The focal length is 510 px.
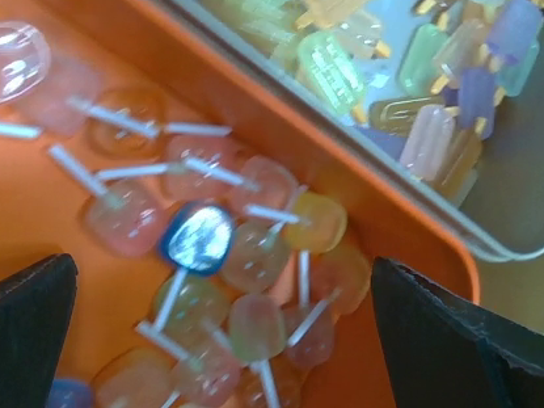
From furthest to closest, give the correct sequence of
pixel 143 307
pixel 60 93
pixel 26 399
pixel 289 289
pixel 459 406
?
1. pixel 289 289
2. pixel 143 307
3. pixel 60 93
4. pixel 26 399
5. pixel 459 406

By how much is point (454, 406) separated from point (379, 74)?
0.395 ft

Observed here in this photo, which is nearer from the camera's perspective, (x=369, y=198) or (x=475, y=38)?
(x=369, y=198)

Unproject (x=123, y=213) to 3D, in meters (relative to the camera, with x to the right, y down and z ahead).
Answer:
(-0.044, 0.003, 0.150)

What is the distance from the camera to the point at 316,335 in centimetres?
18.0

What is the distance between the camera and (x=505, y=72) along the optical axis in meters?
0.203

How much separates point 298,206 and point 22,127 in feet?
0.287

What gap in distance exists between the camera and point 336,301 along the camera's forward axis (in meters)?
0.182

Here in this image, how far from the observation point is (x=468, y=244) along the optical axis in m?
0.156

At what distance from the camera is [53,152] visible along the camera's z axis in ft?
0.463

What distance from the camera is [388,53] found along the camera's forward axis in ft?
0.597

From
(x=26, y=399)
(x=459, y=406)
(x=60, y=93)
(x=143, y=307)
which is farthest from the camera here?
(x=143, y=307)

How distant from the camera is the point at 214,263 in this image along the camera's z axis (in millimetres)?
161

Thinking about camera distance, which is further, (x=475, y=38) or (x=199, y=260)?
(x=475, y=38)

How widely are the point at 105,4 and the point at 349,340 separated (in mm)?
132

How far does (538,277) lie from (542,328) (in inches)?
0.75

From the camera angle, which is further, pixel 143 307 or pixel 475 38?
pixel 475 38

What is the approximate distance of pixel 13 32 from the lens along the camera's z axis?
0.427ft

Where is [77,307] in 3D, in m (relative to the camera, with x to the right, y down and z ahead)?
(-0.058, 0.031, 0.151)

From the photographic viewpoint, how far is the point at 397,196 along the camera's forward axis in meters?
0.127

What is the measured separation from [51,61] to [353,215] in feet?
0.349

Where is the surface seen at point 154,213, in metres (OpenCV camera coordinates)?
(-0.036, 0.003, 0.154)

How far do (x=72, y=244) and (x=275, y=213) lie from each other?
0.063 metres
